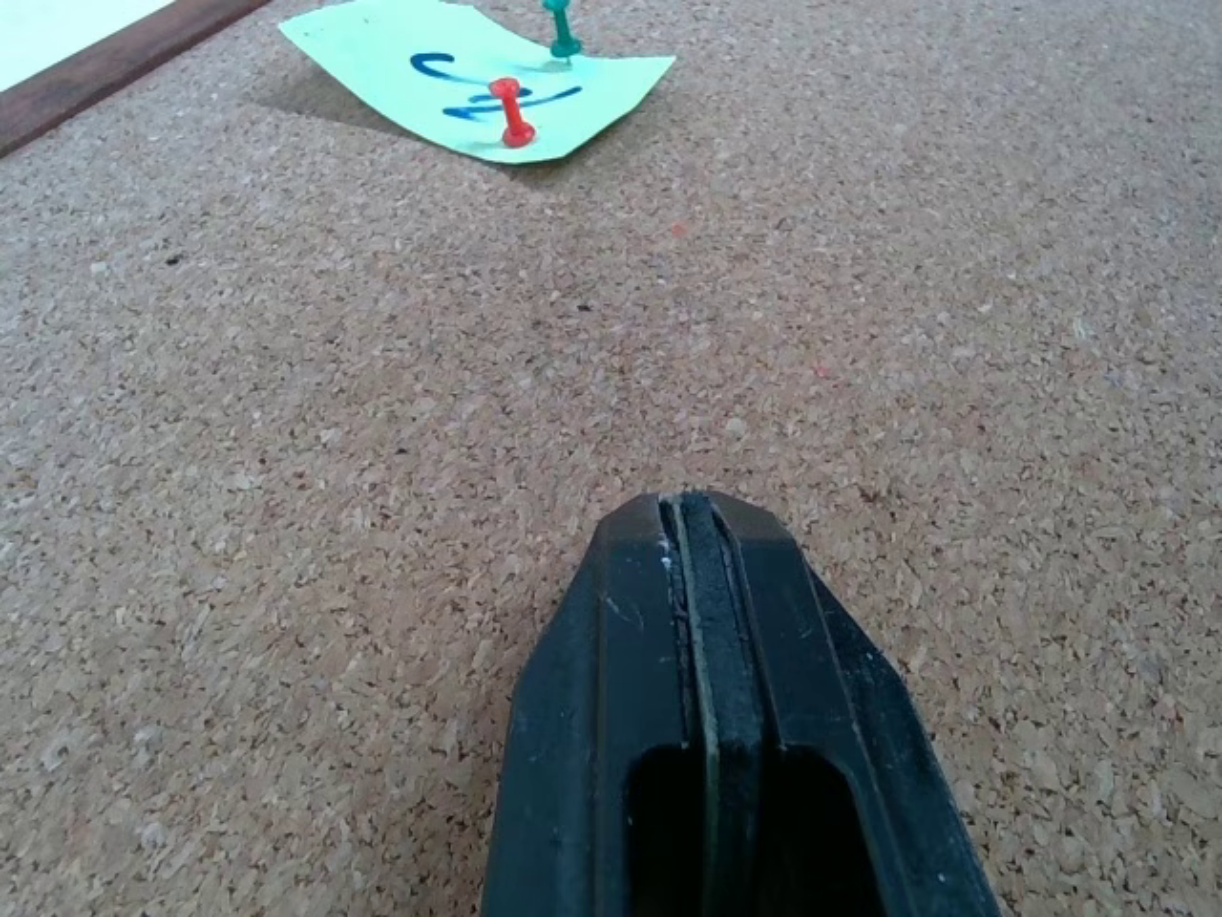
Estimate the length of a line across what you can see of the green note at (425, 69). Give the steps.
True size ≈ 8.4 cm
Edge pixels: (285, 33), (616, 118)
Apparent size = √((616 - 285)² + (118 - 33)²) = 342 px
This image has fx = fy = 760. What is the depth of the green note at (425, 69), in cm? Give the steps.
Distance = focal length × true size / apparent size = 760 × 8.4 / 342 = 18.7 cm
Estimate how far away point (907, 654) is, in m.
0.098
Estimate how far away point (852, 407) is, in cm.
12.3
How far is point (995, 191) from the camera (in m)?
0.160
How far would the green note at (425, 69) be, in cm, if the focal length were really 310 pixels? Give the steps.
Distance = focal length × true size / apparent size = 310 × 8.4 / 342 = 7.6 cm
